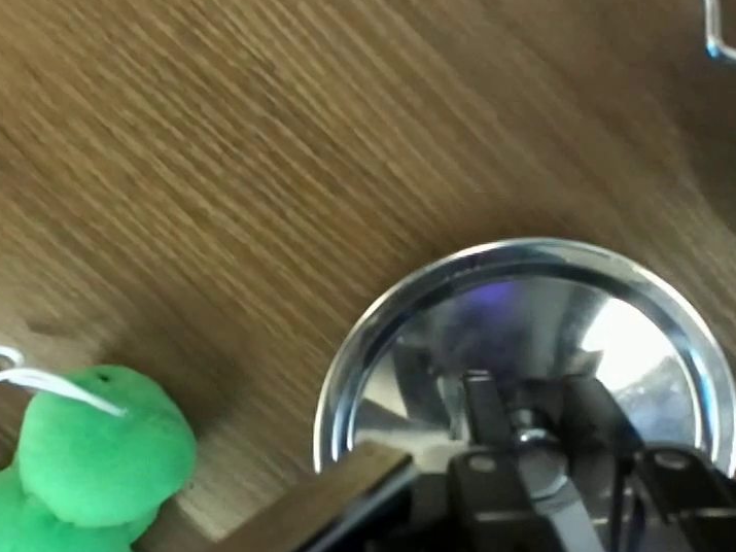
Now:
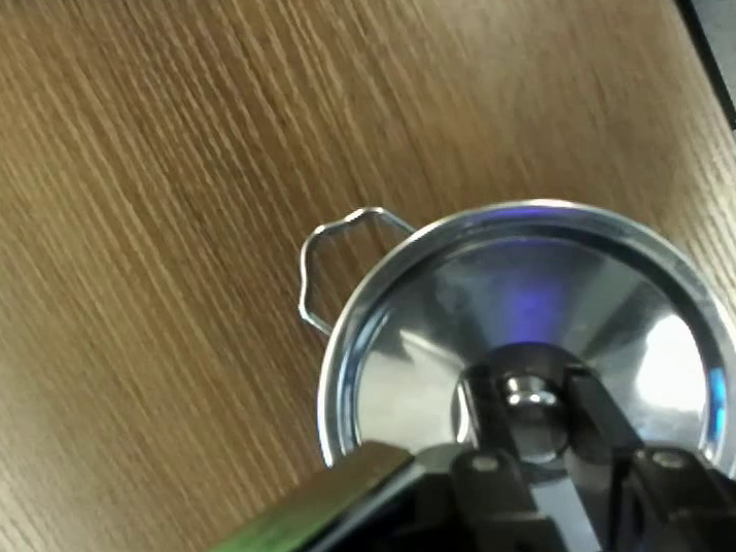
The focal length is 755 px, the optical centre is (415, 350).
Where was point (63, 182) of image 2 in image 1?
[302, 19]
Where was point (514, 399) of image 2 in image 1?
moved
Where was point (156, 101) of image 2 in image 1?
out of view
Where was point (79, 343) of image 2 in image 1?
[379, 223]
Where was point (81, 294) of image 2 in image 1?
[364, 158]
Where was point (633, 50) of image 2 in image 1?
out of view
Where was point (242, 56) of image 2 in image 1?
out of view
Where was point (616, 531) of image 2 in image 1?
on the gripper
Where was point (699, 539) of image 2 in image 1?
on the gripper
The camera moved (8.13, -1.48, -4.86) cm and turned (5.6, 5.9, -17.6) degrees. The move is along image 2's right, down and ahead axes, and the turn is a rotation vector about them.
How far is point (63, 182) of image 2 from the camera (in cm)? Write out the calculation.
Match in image 1: (302, 19)
Lens distortion: small
Without the rotation = (302, 19) rotated by (-5.6, -5.9, 17.6) degrees = (321, 69)
Parallax in x = 321 - 63 = 258 px
Pixels from centre = 321 - 415 = -94 px
Depth = (focal length * move right - pixels from centre * move ahead) / parallax = (755 * 8.13 - (-94) * (-4.86)) / 258 = (6138.15 - 456.84) / 258 = 5681.31 / 258 = 22.0 cm
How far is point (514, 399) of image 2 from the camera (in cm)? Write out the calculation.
Match in image 1: it moved, so can't triangulate
Depth: about 16.7 cm
